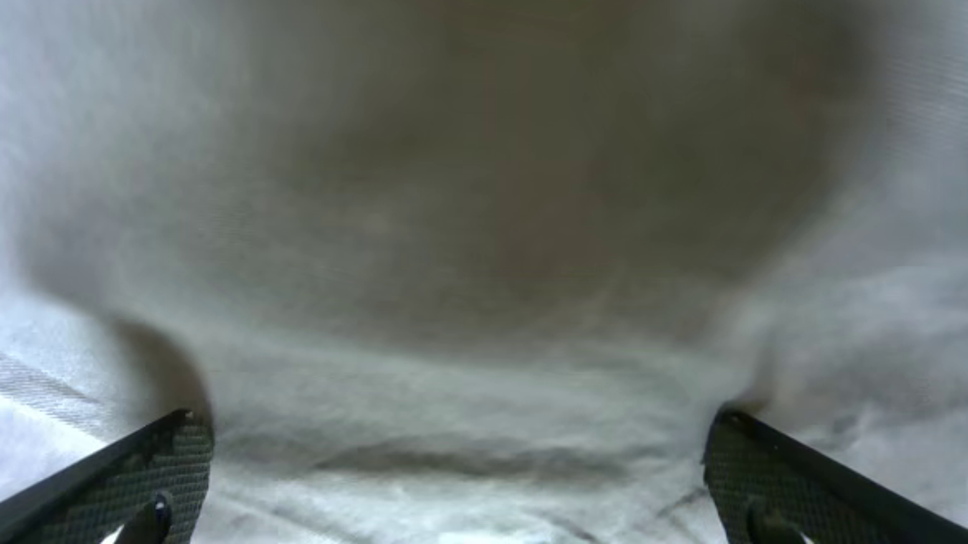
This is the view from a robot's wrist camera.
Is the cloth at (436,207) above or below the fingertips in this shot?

The cloth at (436,207) appears above the fingertips in the shot.

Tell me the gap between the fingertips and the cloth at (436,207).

About 1.7 in from the cloth.

